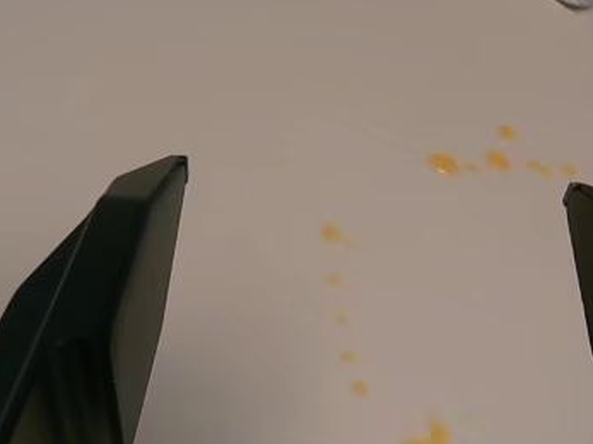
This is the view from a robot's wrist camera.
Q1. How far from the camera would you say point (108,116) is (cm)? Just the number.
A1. 31.8

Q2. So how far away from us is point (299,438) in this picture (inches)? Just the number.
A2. 10.5

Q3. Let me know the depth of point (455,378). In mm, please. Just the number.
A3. 288

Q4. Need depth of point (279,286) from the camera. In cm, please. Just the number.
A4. 29.5

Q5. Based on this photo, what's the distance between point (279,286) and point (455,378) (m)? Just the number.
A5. 0.084

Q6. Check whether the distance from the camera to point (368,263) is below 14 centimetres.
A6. nope

